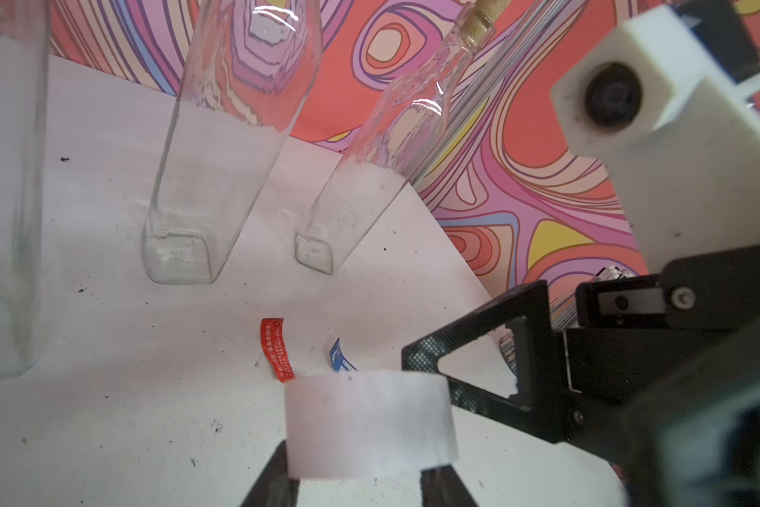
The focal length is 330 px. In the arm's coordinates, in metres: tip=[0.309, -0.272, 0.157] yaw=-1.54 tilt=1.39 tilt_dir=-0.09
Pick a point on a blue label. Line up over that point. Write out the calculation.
Blue label: pixel (341, 358)
Spot straight below the gripper: (355, 457)
Gap right in the picture ≈ 0.080 m (measured in the arm's xy plane; from this camera angle, the point appears left of the landing spot)
Gap up in the picture ≈ 0.152 m
Picture right, in the arm's axes = (cos(yaw), sin(yaw)) = (cos(-1.54), sin(-1.54)) = (0.031, -1.000)
Picture up, in the arm's axes = (-sin(yaw), cos(yaw)) = (1.000, 0.031)
Move = gap right × picture right + gap up × picture up = 0.080 × (0.031, -1.000) + 0.152 × (1.000, 0.031) = (0.154, -0.075) m
Goal = tip + move = (0.309, -0.272) + (0.154, -0.075) = (0.463, -0.347) m
Distance to move = √(0.154² + (-0.075)²) = 0.171 m
Lined up already (within 0.02 m)? 0.171 ≥ 0.02, so no
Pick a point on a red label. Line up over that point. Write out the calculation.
Red label: pixel (276, 350)
Spot straight below the gripper: (355, 457)
Gap right in the picture ≈ 0.016 m (measured in the arm's xy plane; from this camera angle, the point appears left of the landing spot)
Gap up in the picture ≈ 0.135 m
Picture right, in the arm's axes = (cos(yaw), sin(yaw)) = (cos(-1.54), sin(-1.54)) = (0.031, -1.000)
Picture up, in the arm's axes = (-sin(yaw), cos(yaw)) = (1.000, 0.031)
Move = gap right × picture right + gap up × picture up = 0.016 × (0.031, -1.000) + 0.135 × (1.000, 0.031) = (0.135, -0.012) m
Goal = tip + move = (0.309, -0.272) + (0.135, -0.012) = (0.444, -0.284) m
Distance to move = √(0.135² + (-0.012)²) = 0.136 m
Lined up already (within 0.02 m)? 0.136 ≥ 0.02, so no
